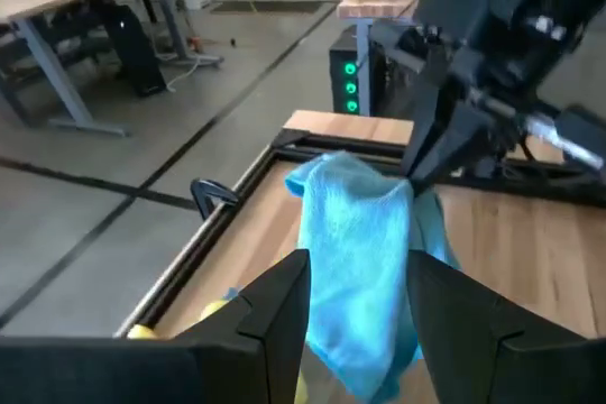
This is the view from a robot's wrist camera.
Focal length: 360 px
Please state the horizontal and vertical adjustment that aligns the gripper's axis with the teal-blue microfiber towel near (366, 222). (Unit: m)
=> right 0.012; down 0.033
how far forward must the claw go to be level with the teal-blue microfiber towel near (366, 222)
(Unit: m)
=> 0.115
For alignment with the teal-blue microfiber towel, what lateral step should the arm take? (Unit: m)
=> right 0.012
